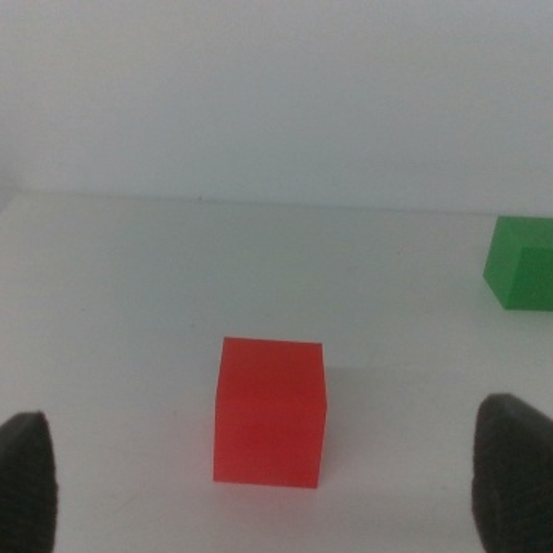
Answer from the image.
I'd like to know the width of the red cube at pixel (x=272, y=413).
Answer:
~2.0 inches.
Quick one: depth of the green cube at pixel (x=538, y=263)?
Answer:
~19.0 inches.
How much is the distance from the green cube at pixel (x=538, y=263) to the red cube at pixel (x=272, y=413)?
Answer:
~10.1 inches.
